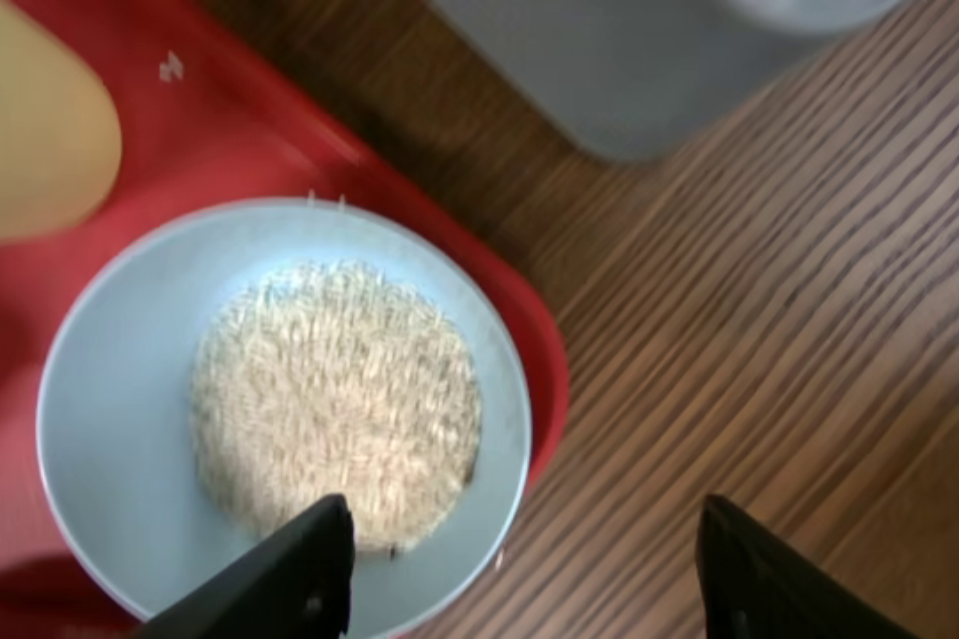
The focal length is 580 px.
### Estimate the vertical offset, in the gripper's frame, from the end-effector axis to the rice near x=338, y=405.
1.1 in down

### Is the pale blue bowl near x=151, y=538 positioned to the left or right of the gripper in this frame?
Left

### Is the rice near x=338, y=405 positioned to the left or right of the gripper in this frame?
Left

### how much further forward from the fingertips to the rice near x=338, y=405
About 2.9 in

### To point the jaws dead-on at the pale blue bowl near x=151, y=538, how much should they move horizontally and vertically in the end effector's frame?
4.0 in to the left and 1.9 in down

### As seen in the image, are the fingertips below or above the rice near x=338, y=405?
Below

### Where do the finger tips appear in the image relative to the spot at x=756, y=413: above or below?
Below

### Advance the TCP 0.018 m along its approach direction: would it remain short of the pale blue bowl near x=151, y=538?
Yes

